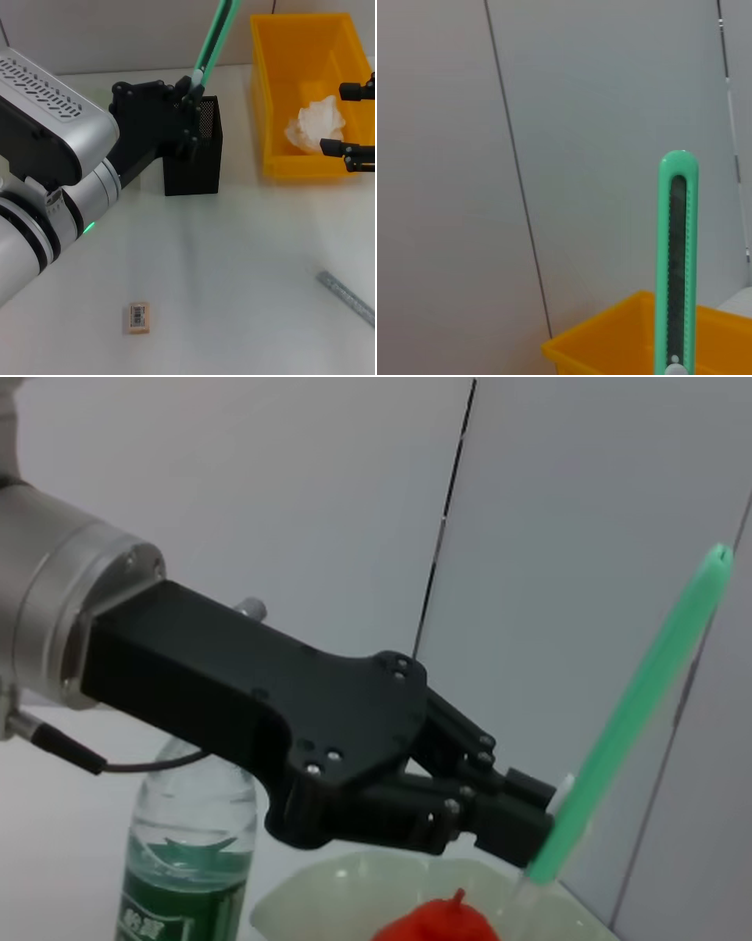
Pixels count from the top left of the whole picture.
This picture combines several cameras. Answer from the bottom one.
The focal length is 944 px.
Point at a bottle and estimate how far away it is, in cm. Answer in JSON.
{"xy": [182, 893], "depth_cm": 45.7}
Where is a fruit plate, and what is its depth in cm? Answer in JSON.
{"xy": [302, 924], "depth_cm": 54.1}
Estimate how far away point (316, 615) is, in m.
0.94
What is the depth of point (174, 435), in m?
0.81
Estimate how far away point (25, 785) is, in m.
0.70
